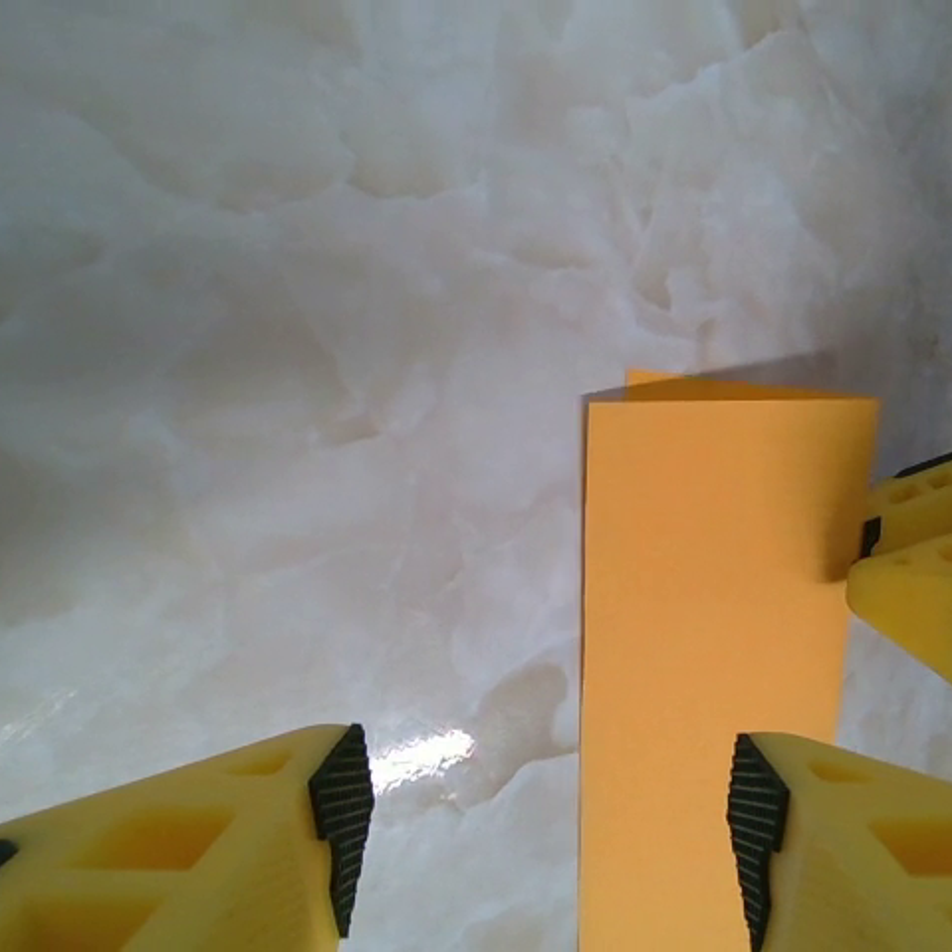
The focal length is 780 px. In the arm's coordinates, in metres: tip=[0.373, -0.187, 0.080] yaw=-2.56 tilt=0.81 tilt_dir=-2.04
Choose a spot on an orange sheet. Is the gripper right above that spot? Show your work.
Orange sheet: pixel (726, 486)
Spot straight below the gripper: (309, 645)
Gap right in the image ≈ 0.111 m
Gap up in the image ≈ 0.024 m
Image right, in the arm's axes = (cos(yaw), sin(yaw)) = (cos(-2.56), sin(-2.56)) = (-0.836, -0.549)
Image up, in the arm's axes = (-sin(yaw), cos(yaw)) = (0.549, -0.836)
Move = gap right · image right + gap up · image up = 0.111 · (-0.836, -0.549) + 0.024 · (0.549, -0.836) = (-0.080, -0.081) m
Goal = tip + move = (0.373, -0.187) + (-0.080, -0.081) = (0.293, -0.268) m
Length of the move = √((-0.080)² + (-0.081)²) = 0.114 m
Lined up (within 0.02 m)? 0.114 ≥ 0.02, so no
